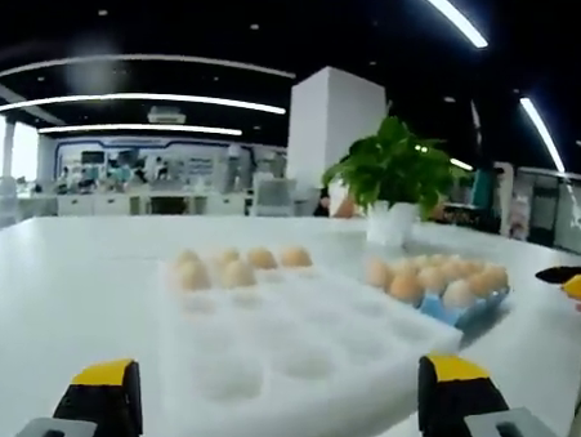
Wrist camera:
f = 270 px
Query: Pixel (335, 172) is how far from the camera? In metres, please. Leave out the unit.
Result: 0.842
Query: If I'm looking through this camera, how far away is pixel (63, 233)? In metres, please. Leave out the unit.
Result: 0.546
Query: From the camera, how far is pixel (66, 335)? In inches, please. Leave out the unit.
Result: 6.8
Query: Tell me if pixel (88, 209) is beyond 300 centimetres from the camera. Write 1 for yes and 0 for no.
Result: 0
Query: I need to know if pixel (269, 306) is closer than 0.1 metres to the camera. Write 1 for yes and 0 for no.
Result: 0
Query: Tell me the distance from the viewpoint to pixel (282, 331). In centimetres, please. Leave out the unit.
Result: 20.3
